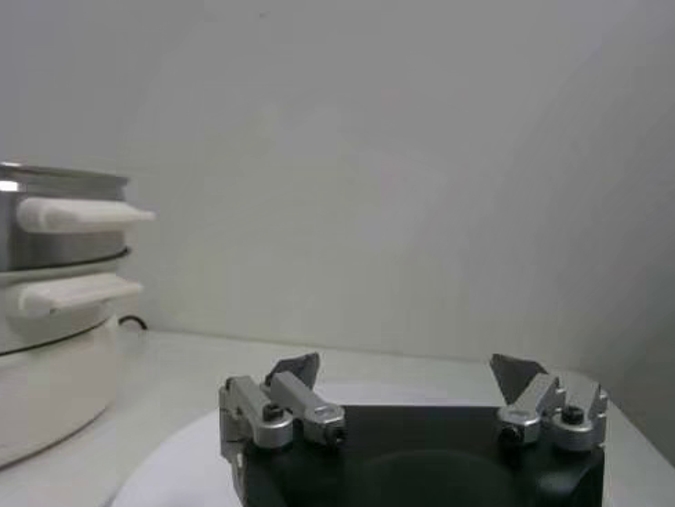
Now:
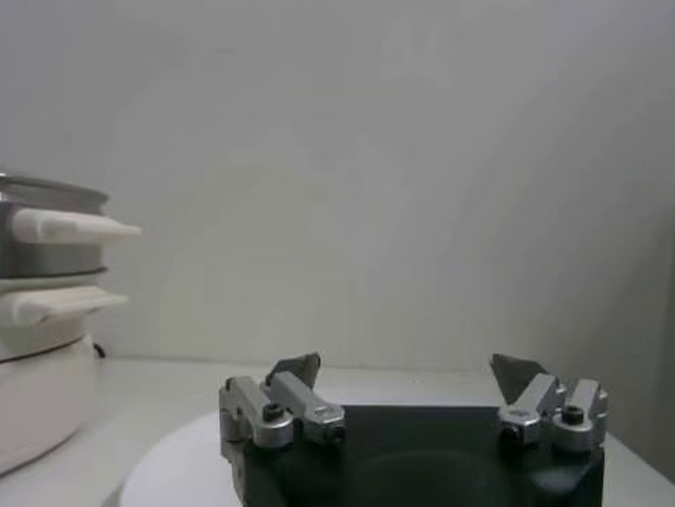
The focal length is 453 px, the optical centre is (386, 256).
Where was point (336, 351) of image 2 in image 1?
[368, 336]
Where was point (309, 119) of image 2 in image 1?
[345, 90]
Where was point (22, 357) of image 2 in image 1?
[36, 346]
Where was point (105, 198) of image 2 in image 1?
[123, 180]
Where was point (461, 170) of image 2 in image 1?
[510, 146]
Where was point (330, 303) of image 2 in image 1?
[364, 286]
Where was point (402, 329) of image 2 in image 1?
[438, 316]
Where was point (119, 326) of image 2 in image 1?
[157, 301]
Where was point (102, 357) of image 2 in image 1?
[144, 329]
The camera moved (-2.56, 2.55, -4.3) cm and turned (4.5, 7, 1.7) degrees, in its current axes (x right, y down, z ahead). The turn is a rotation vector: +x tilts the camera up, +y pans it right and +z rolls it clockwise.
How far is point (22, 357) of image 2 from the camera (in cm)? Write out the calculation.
Same point in image 1: (36, 346)
Lens distortion: small
With the camera's turn undone = (36, 346) rotated by (-4.5, -7, -1.7) degrees = (-67, 409)
Disparity in x = -67 - 22 = -89 px
Pixels from centre = -67 - 386 = -453 px
Depth = (focal length × move right - pixels from centre × move ahead) / disparity = (453 × (-2.56) - (-453) × (-4.3)) / (-89) = (-1159.68 - 1947.9) / (-89) = -3107.58 / (-89) = 34.9 cm
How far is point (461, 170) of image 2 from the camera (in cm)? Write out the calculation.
Same point in image 1: (510, 146)
Lens distortion: small
With the camera's turn undone = (510, 146) rotated by (-4.5, -7, -1.7) degrees = (448, 183)
Disparity in x = 448 - 461 = -13 px
Pixels from centre = 448 - 386 = 62 px
Depth = (focal length × move right - pixels from centre × move ahead) / disparity = (453 × (-2.56) - 62 × (-4.3)) / (-13) = (-1159.68 - (-266.6)) / (-13) = -893.08 / (-13) = 68.7 cm
